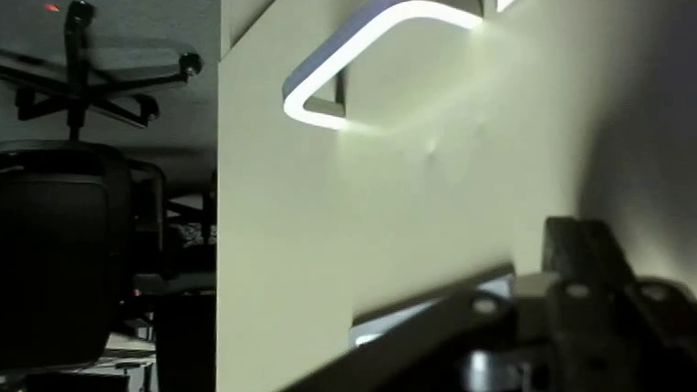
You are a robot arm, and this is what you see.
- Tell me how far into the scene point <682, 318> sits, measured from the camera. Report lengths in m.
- 0.110 metres
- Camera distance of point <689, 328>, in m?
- 0.106 metres
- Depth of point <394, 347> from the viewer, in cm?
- 10.7 centimetres
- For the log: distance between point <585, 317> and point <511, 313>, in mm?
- 14 millimetres
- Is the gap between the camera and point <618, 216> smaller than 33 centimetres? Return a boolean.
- True
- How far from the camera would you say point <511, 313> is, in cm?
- 12.1 centimetres
